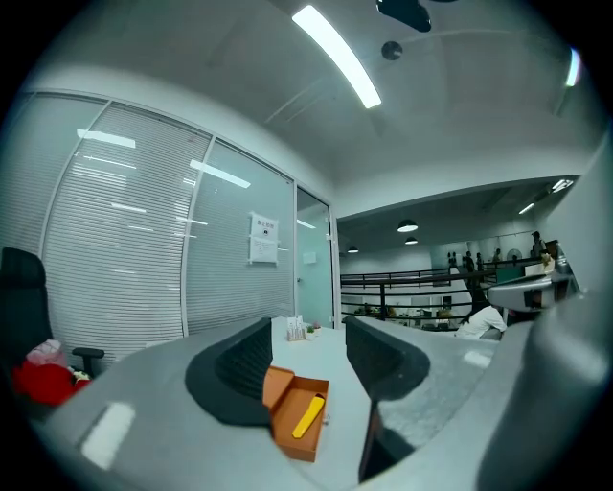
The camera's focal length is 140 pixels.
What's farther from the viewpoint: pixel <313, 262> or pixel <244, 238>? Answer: pixel <313, 262>
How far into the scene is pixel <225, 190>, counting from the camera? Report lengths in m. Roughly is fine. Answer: 1.09
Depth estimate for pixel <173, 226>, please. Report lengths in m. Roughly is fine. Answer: 0.77
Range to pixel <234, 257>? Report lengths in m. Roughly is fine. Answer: 1.10
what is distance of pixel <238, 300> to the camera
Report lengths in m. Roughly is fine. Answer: 1.07
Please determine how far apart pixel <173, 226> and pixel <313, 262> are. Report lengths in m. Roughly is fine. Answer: 1.66
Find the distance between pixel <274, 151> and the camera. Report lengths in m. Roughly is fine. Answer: 1.54
